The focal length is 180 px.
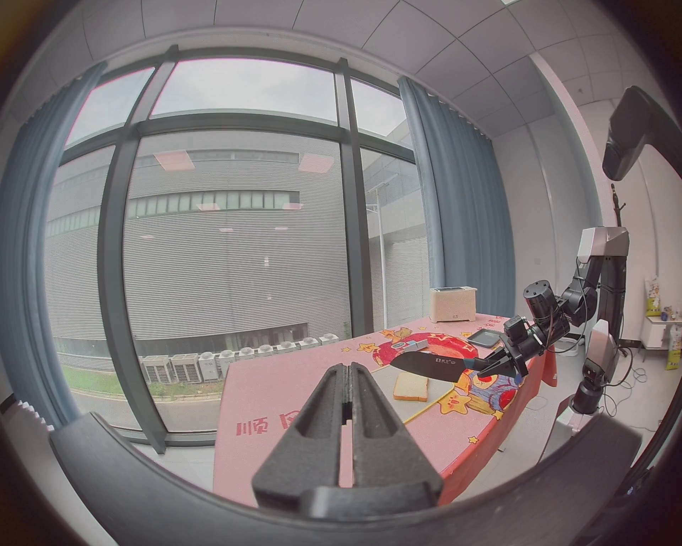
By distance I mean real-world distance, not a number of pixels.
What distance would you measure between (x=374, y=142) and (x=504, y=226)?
203.2 centimetres

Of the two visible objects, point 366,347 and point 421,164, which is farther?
point 421,164

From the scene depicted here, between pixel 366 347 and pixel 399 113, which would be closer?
pixel 366 347

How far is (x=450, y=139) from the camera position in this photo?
4.559ft

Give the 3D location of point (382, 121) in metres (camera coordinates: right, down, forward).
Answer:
(0.364, -1.303, 1.307)

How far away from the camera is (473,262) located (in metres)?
1.462

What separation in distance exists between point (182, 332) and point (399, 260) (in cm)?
150.5

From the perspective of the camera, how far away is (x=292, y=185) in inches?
41.86

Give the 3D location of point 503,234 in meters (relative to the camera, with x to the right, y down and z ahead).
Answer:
(2.090, -0.475, 1.860)

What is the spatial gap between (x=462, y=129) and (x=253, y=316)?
277.0 cm

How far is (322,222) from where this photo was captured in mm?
1154

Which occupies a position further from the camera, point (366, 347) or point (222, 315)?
point (222, 315)

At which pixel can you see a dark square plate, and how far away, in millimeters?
[485,337], 577 millimeters

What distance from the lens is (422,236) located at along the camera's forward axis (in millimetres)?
1480

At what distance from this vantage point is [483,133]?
1869 millimetres

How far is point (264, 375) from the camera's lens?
484 mm

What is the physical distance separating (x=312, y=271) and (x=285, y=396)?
802 millimetres

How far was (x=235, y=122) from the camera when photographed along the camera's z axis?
848 millimetres
